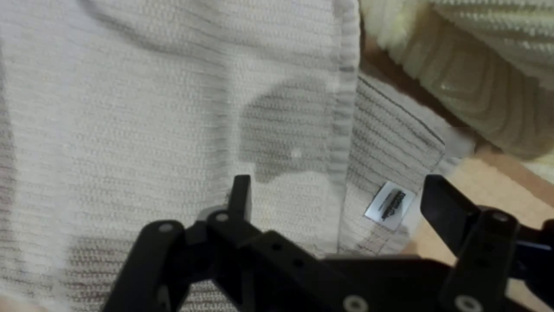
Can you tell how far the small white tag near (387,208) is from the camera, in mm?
187mm.
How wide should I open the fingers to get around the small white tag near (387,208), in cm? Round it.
2cm.
